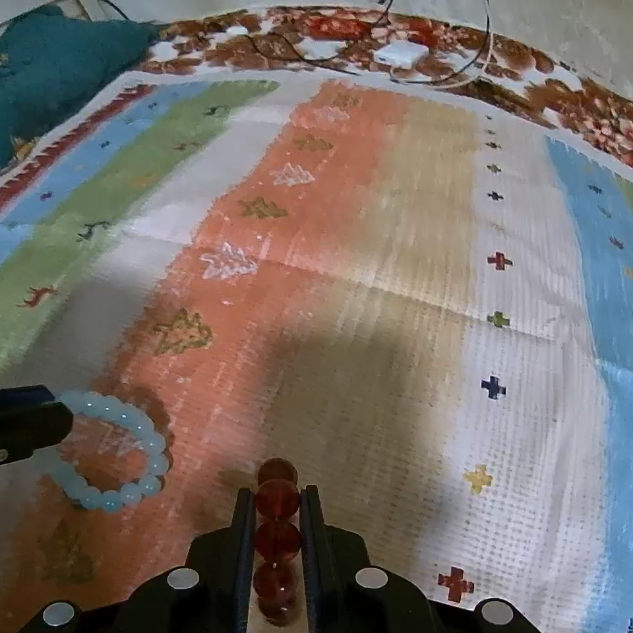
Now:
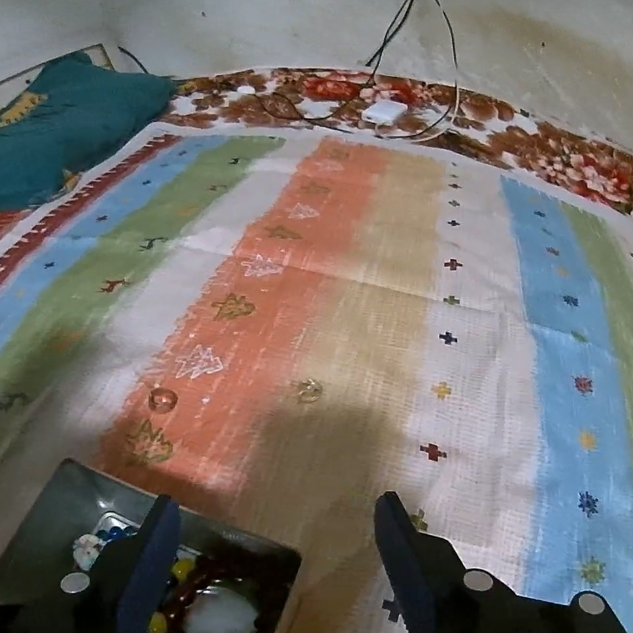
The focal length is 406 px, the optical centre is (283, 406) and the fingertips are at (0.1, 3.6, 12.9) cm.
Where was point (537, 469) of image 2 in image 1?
[588, 603]
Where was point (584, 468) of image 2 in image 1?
out of view
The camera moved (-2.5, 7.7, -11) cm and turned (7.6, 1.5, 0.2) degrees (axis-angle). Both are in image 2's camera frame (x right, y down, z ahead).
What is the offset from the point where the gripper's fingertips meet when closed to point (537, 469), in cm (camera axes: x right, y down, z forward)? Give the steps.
Same point in image 1: (588, 603)
Lens distortion: too large to triangulate
Estimated depth: about 25.4 cm
Right of the camera: about 18.7 cm
Down from the camera: about 4.6 cm
Offset = (right, down, depth) - fingertips = (18.7, 4.6, 25.4) - (0.1, 3.6, 12.9) = (18.6, 1.0, 12.5) cm
Would the fingertips close on that exact spot? no
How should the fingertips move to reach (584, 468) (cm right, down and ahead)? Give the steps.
Same point in image 1: out of view, so can't triangulate
Estimated depth: about 25.3 cm
Right of the camera: about 23.8 cm
Down from the camera: about 4.9 cm
Offset = (right, down, depth) - fingertips = (23.8, 4.9, 25.3) - (0.1, 3.6, 12.9) = (23.7, 1.3, 12.4) cm
Would the fingertips close on that exact spot? no
